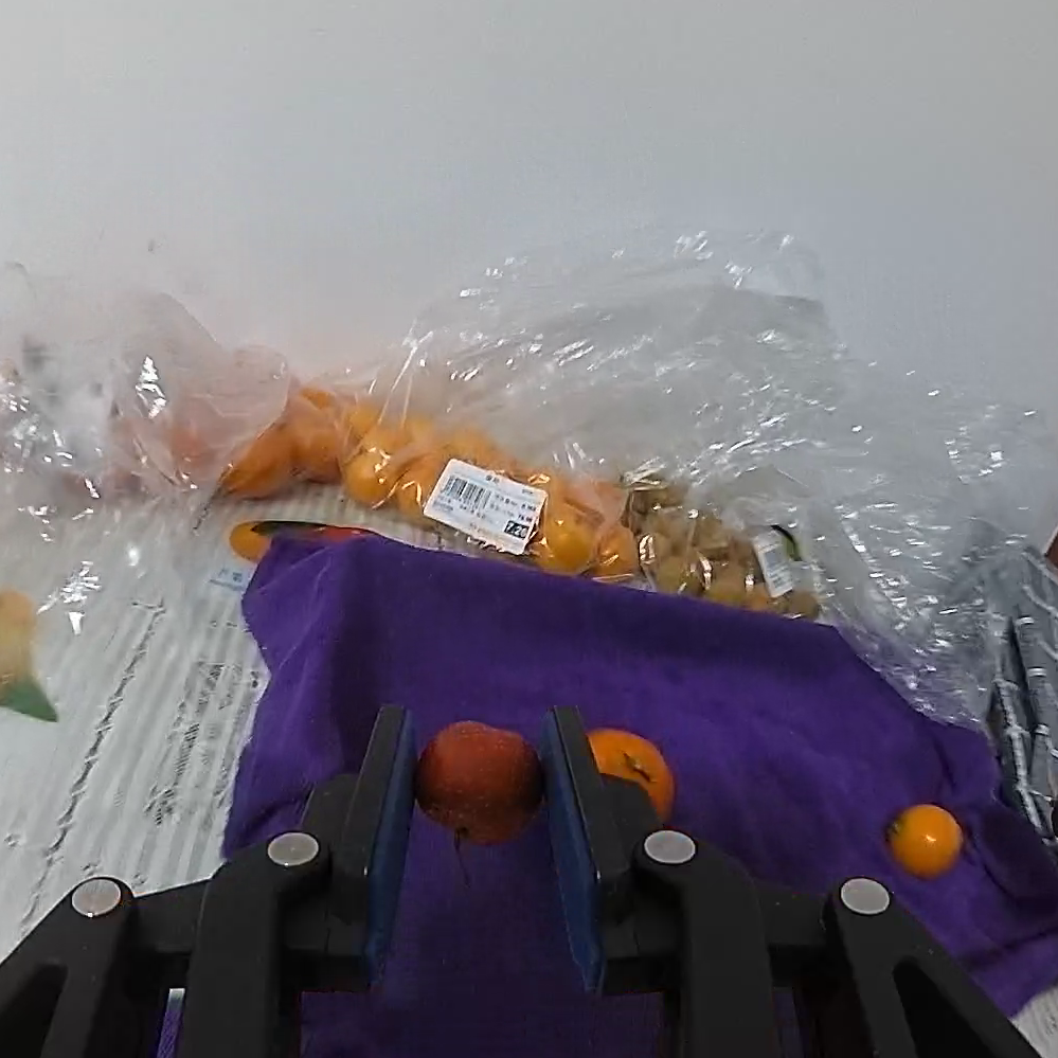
If the small dark reddish fruit at pixel <478, 777> tows the orange at pixel <925, 840> behind it, which way is the pair heading in the image, right or left?
Left.
If the camera fired its flash, would the orange at pixel <925, 840> catch less of that light than the small dark reddish fruit at pixel <478, 777>?
Yes.
Facing the camera, which way do I nudge the small dark reddish fruit at pixel <478, 777> so it gets nearer the orange at pixel <925, 840>, my left or right?
Left.
If I poke the purple towel at pixel <795, 753> on its left side, will it slide toward the centre of the photo?
No.
